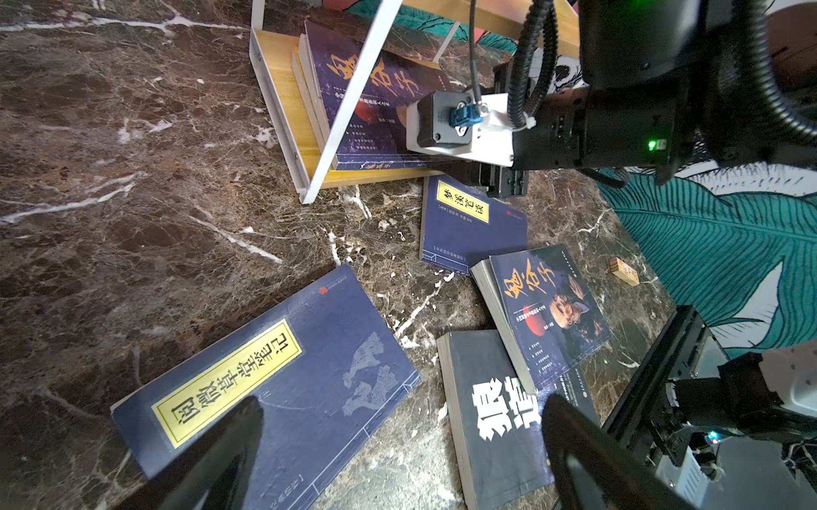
> Side offset from my fingertips to the navy book at x=472, y=227?
right by 10.7 cm
> Side offset from my fingertips to the purple book at x=404, y=80?
right by 1.1 cm
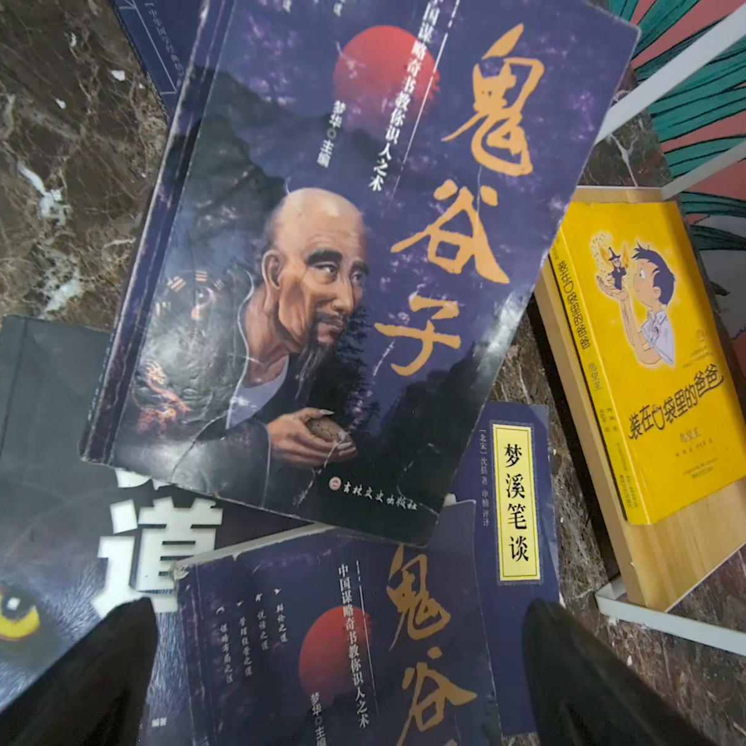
> Side offset from my fingertips to the top navy book at x=380, y=141?
right by 1.9 cm
> Side offset from my fingertips to the yellow book at x=621, y=265?
right by 21.4 cm
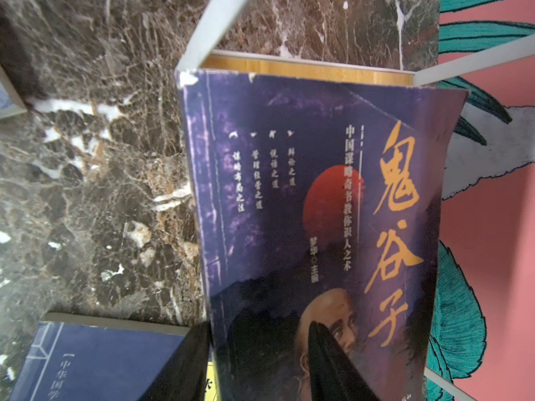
> Side offset from my fingertips to the navy book at x=317, y=160?
right by 2.6 cm
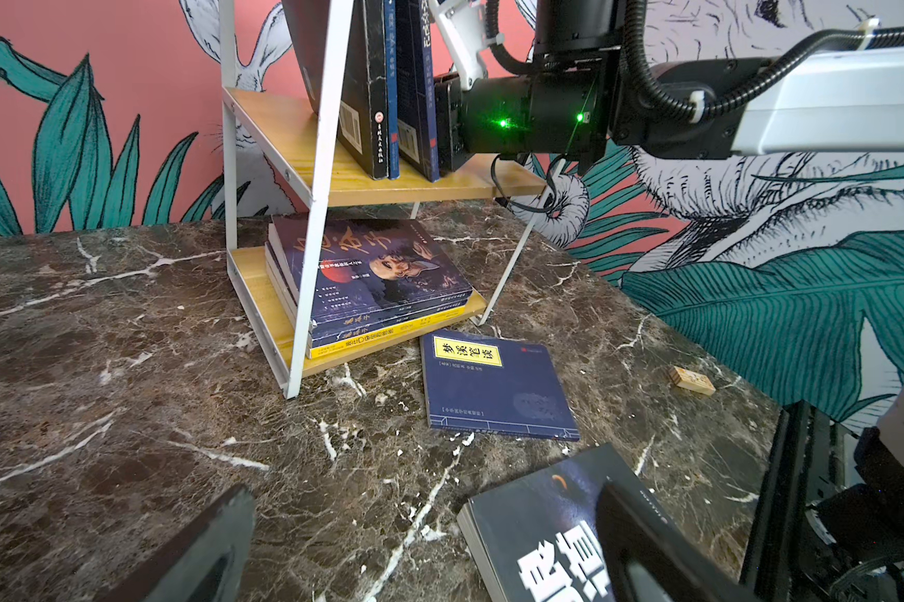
> Side offset from my fingertips to the black wolf-eye book at x=364, y=128?
left by 3.7 cm
